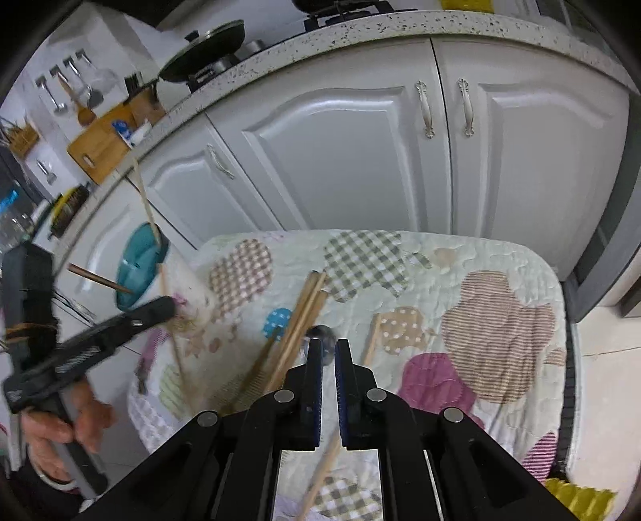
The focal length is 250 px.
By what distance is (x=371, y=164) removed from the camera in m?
0.432

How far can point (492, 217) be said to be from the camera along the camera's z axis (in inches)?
17.51

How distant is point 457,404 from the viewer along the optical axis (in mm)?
166

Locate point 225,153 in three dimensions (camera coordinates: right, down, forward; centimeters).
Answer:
(-22.0, -29.4, 46.7)

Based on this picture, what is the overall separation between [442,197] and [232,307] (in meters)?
0.448

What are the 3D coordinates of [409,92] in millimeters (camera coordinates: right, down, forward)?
(136, -302, 284)

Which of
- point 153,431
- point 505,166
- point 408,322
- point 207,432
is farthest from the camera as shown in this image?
point 505,166

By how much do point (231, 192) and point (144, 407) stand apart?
53.0 centimetres

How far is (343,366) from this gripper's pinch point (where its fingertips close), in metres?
0.033

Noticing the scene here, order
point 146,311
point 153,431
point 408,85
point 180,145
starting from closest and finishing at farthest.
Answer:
point 146,311 → point 153,431 → point 408,85 → point 180,145

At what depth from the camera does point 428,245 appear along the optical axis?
0.257 m

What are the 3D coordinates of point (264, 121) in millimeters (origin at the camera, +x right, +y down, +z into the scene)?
(-112, -311, 387)

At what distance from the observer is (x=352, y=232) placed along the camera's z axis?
0.310 meters

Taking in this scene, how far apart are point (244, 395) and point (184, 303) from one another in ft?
0.460

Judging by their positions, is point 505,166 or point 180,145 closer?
point 505,166

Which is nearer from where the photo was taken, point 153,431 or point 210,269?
point 153,431

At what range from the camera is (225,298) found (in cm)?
33.6

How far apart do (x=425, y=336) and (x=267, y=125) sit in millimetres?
447

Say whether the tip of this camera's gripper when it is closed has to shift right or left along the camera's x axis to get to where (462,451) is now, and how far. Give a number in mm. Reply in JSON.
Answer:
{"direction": "right", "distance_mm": 37}

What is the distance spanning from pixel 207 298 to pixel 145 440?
9.89 inches

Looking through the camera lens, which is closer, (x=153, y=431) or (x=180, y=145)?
(x=153, y=431)

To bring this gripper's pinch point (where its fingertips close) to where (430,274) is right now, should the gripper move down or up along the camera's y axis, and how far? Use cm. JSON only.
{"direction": "up", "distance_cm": 4.7}

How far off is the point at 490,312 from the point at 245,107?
0.501 meters

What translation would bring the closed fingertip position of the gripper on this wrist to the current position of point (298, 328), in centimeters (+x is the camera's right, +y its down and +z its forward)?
(-2.7, 1.0, 12.8)

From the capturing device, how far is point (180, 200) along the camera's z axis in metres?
0.646

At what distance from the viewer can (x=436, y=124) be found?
1.040 feet

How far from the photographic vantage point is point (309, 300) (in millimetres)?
273
